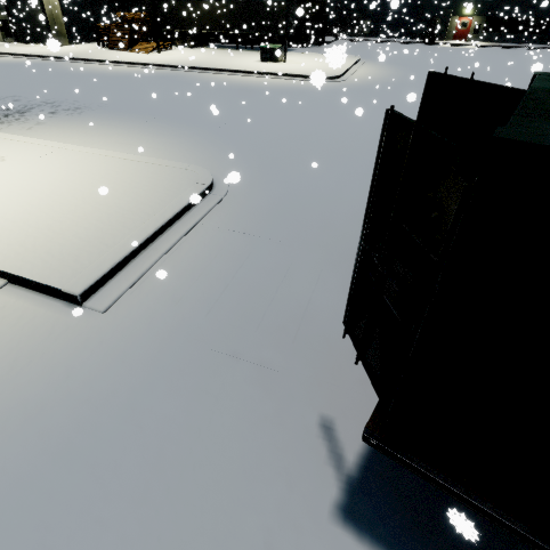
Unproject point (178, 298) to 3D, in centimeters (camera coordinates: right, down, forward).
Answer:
(-160, 37, 596)

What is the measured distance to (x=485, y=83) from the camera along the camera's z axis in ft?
10.1

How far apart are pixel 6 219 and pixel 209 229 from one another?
417 cm

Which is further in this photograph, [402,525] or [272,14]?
[272,14]

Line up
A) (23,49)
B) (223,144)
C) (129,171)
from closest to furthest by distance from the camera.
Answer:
1. (129,171)
2. (223,144)
3. (23,49)

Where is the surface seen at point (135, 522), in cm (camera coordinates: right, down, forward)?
(-132, 230, 353)

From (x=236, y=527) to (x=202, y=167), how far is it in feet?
29.2

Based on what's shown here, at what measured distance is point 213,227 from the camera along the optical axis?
7.72m

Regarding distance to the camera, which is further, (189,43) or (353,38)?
(353,38)

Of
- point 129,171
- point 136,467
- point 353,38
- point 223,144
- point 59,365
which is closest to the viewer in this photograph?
point 136,467

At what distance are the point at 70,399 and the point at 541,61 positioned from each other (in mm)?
40445

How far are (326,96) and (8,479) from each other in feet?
62.1

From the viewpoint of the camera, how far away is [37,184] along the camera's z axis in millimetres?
8485

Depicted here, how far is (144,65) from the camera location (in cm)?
2415

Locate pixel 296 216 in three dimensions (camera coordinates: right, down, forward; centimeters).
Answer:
(46, -136, 825)

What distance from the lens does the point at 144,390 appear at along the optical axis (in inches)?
181

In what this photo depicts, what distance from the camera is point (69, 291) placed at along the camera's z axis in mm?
5552

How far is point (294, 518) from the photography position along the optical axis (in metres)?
3.65

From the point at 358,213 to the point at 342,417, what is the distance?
5140 mm

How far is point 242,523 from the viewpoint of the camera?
360cm

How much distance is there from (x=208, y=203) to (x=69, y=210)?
3001mm

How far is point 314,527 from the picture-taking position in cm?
361
